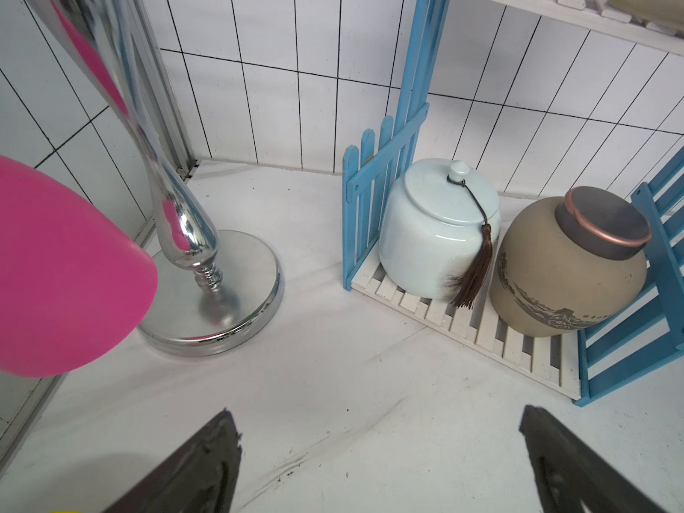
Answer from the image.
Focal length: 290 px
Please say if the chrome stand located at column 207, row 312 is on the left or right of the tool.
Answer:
Hmm, left.
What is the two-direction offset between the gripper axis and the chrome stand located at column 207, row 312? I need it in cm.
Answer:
The gripper should go 16.6 cm to the left and 8.8 cm down.
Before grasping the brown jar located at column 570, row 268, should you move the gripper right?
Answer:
yes
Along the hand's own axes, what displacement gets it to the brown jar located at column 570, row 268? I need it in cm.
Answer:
The TCP reaches the brown jar located at column 570, row 268 after a tool-frame translation of 16.9 cm to the right, 3.2 cm down and 15.6 cm forward.
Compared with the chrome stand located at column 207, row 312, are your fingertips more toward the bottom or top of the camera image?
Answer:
The fingertips are closer to the bottom edge than the chrome stand located at column 207, row 312.
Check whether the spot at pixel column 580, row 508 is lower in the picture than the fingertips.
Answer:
Yes.
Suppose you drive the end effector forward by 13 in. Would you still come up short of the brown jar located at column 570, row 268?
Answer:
no
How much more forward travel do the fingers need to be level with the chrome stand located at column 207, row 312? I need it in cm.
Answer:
17.1 cm from the fingertips.
